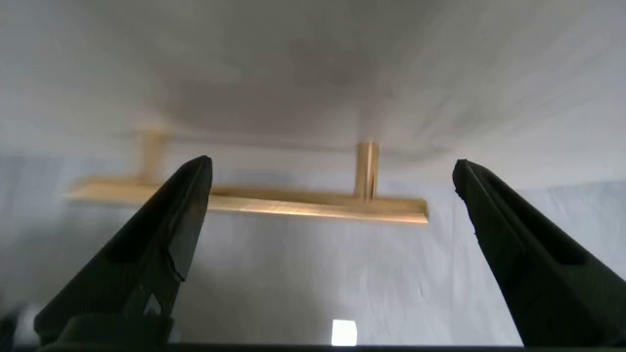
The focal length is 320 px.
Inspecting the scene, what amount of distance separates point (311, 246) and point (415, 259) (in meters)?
0.178

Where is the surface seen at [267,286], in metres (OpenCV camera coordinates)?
(-0.073, 0.183, 0.527)

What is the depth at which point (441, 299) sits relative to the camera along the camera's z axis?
21.29 inches

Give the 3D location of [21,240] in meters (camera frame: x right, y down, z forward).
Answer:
(-0.491, 0.110, 0.537)

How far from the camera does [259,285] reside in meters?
0.527

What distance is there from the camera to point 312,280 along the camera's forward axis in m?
0.537

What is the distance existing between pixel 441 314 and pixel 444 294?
3.2 centimetres

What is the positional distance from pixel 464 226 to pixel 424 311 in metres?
0.160

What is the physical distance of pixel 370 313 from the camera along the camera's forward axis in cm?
53.2

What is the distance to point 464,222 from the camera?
0.549 meters

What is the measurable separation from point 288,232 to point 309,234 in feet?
0.120

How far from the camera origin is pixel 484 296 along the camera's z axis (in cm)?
54.0

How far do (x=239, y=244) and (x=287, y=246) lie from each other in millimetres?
80

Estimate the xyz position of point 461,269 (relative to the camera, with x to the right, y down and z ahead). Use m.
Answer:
(0.256, 0.162, 0.546)

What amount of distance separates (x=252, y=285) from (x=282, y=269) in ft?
0.176

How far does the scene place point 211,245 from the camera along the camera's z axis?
1.751 ft

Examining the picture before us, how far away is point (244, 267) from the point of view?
53.2cm

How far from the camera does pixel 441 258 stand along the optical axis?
0.546 metres
